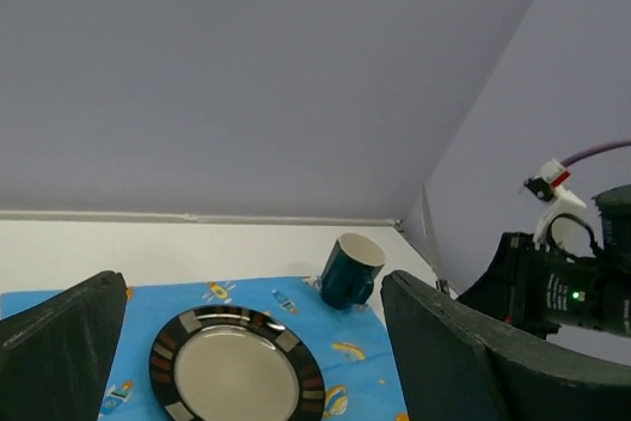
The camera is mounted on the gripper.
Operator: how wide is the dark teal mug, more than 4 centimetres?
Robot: yep
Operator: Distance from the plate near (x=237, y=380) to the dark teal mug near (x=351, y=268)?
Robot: 25.2 centimetres
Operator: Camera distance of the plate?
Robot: 57.3 centimetres
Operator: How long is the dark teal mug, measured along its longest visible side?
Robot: 12.4 centimetres
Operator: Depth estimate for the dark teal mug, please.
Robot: 71.6 centimetres
